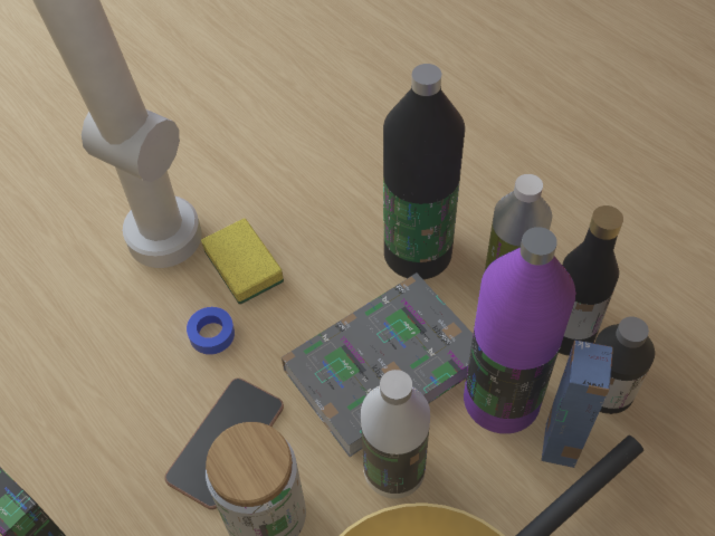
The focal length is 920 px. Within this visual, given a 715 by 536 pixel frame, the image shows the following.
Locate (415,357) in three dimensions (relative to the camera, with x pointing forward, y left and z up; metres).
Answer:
(1.060, -0.066, -0.104)

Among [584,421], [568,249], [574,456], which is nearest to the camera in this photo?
[584,421]

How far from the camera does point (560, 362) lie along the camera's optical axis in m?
1.090

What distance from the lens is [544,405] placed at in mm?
1059

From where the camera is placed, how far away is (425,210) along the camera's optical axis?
1041 mm

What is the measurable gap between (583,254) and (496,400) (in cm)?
17.8

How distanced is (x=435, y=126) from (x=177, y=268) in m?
0.414

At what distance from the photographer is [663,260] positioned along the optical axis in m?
1.167

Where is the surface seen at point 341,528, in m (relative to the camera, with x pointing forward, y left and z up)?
(0.983, 0.017, -0.280)

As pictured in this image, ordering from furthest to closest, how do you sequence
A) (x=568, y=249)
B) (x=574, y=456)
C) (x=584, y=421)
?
1. (x=568, y=249)
2. (x=574, y=456)
3. (x=584, y=421)

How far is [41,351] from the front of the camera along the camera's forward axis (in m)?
1.114

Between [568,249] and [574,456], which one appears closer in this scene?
[574,456]

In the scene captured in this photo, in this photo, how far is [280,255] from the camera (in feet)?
3.892

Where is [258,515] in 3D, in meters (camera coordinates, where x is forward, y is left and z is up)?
(0.866, 0.094, -0.235)

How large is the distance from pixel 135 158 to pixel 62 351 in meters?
0.278

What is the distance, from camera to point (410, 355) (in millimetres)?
1061

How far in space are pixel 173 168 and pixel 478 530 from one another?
2.132 ft

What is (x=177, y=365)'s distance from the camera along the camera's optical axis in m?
1.099

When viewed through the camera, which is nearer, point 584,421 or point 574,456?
point 584,421

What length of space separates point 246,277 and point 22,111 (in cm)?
48.4

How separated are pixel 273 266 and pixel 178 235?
13.2cm

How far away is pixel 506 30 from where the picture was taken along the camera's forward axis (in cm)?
141.1
